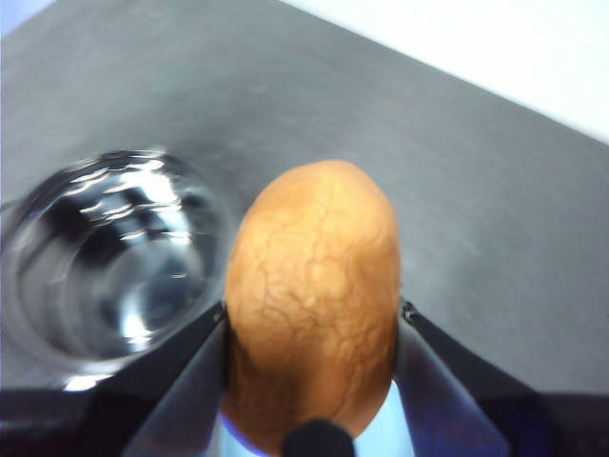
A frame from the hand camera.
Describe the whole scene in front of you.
An orange-brown, potato-like object sits between your dark gripper fingers, with something light blue visible below it. A shiny, round metal container stands to the left on a dark grey surface. The upper right corner is bright white.
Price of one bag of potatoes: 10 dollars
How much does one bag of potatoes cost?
10 dollars
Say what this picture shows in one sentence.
A rounded, orange-brown object that looks like a potato is between the dark gripper fingers, with a shiny metal container on a grey surface to the left.
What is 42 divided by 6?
7
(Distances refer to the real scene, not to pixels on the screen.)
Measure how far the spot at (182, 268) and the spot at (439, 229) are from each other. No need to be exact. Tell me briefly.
About 337 mm apart.
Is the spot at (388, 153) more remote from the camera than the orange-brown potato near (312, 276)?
Yep
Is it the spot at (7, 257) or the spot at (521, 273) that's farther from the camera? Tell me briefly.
The spot at (521, 273).
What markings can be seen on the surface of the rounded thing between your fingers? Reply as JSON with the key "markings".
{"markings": "thin, darker crack-like lines"}
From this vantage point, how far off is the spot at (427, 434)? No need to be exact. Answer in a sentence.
It's roughly 103 mm from the lens.
